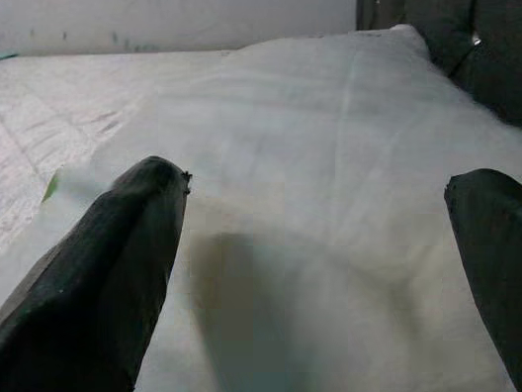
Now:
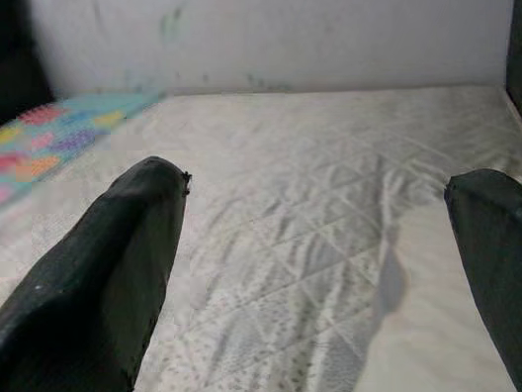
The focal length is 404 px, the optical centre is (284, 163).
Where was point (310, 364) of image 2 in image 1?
hidden
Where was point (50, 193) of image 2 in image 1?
out of view
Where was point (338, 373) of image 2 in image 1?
hidden
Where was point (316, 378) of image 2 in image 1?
hidden
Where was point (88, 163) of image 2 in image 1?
out of view
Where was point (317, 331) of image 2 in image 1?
hidden
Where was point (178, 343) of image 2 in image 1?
out of view
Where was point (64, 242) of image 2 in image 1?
on the gripper
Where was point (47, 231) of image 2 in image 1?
out of view
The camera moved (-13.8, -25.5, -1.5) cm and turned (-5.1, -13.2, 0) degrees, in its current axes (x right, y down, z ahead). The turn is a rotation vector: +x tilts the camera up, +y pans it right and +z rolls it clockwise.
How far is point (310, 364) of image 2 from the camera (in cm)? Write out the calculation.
Same point in image 1: hidden, so can't triangulate
Estimated depth ≈ 51.2 cm
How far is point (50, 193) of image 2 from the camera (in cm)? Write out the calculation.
Same point in image 1: out of view, so can't triangulate
Estimated depth ≈ 101.1 cm
